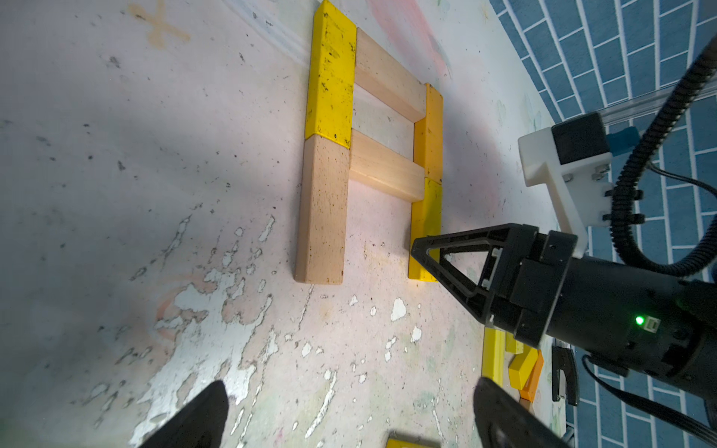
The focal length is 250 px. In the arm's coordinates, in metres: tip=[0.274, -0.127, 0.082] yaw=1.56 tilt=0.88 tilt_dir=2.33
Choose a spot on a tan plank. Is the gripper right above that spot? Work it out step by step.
Tan plank: pixel (382, 77)
Spot straight below the gripper: (272, 340)
Offset right in the image ~ 0.080 m
Offset up in the image ~ 0.184 m
Image right, in the arm's axes = (cos(yaw), sin(yaw)) = (cos(1.56), sin(1.56)) = (0.011, 1.000)
Image up, in the arm's axes = (-sin(yaw), cos(yaw)) = (-1.000, 0.011)
Move = offset right * image right + offset up * image up = 0.080 * (0.011, 1.000) + 0.184 * (-1.000, 0.011) = (-0.183, 0.082) m
Goal = tip + move = (0.274, -0.127) + (-0.183, 0.082) = (0.091, -0.045) m
Length of the move = sqrt((-0.183)**2 + 0.082**2) = 0.201 m
Lined up (within 0.02 m)? 0.201 >= 0.02, so no
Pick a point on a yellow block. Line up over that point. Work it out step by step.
Yellow block: pixel (329, 105)
Spot straight below the gripper: (272, 340)
Offset right in the image ~ 0.029 m
Offset up in the image ~ 0.142 m
Image right, in the arm's axes = (cos(yaw), sin(yaw)) = (cos(1.56), sin(1.56)) = (0.011, 1.000)
Image up, in the arm's axes = (-sin(yaw), cos(yaw)) = (-1.000, 0.011)
Move = offset right * image right + offset up * image up = 0.029 * (0.011, 1.000) + 0.142 * (-1.000, 0.011) = (-0.142, 0.031) m
Goal = tip + move = (0.274, -0.127) + (-0.142, 0.031) = (0.132, -0.096) m
Length of the move = sqrt((-0.142)**2 + 0.031**2) = 0.145 m
Lined up before moving (within 0.02 m)? 0.145 >= 0.02, so no
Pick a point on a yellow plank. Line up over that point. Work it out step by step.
Yellow plank: pixel (429, 128)
Spot straight below the gripper: (272, 340)
Offset right in the image ~ 0.147 m
Offset up in the image ~ 0.166 m
Image right, in the arm's axes = (cos(yaw), sin(yaw)) = (cos(1.56), sin(1.56)) = (0.011, 1.000)
Image up, in the arm's axes = (-sin(yaw), cos(yaw)) = (-1.000, 0.011)
Move = offset right * image right + offset up * image up = 0.147 * (0.011, 1.000) + 0.166 * (-1.000, 0.011) = (-0.164, 0.149) m
Goal = tip + move = (0.274, -0.127) + (-0.164, 0.149) = (0.110, 0.022) m
Length of the move = sqrt((-0.164)**2 + 0.149**2) = 0.222 m
Lined up before moving (within 0.02 m)? 0.222 >= 0.02, so no
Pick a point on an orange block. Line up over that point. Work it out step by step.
Orange block: pixel (528, 391)
Spot straight below the gripper: (272, 340)
Offset right in the image ~ 0.413 m
Offset up in the image ~ -0.142 m
Image right, in the arm's axes = (cos(yaw), sin(yaw)) = (cos(1.56), sin(1.56)) = (0.011, 1.000)
Image up, in the arm's axes = (-sin(yaw), cos(yaw)) = (-1.000, 0.011)
Move = offset right * image right + offset up * image up = 0.413 * (0.011, 1.000) + (-0.142) * (-1.000, 0.011) = (0.147, 0.411) m
Goal = tip + move = (0.274, -0.127) + (0.147, 0.411) = (0.421, 0.284) m
Length of the move = sqrt(0.147**2 + 0.411**2) = 0.436 m
Lined up before moving (within 0.02 m)? 0.436 >= 0.02, so no
